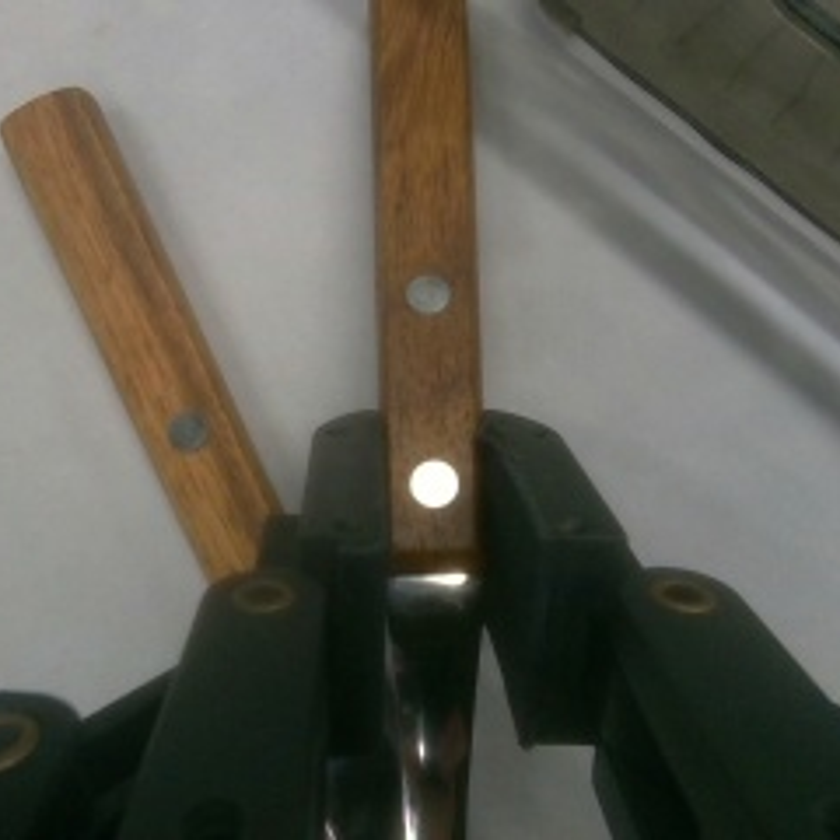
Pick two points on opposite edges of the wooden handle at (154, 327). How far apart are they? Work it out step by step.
True span: about 1.4 cm
Edge pixels: (103, 351), (189, 312)
Span in the image = sqrt((189 - 103)^2 + (351 - 312)^2) = 94 px
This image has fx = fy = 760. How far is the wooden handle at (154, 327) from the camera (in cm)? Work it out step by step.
Distance = focal length * true span / span in the image = 760 * 1.4 / 94 = 11.3 cm
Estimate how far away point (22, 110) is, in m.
0.120
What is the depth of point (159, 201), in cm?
12.9
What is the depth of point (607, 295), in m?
0.123
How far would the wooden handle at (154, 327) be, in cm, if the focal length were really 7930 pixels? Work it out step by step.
Distance = focal length * true span / span in the image = 7930 * 1.4 / 94 = 118.1 cm
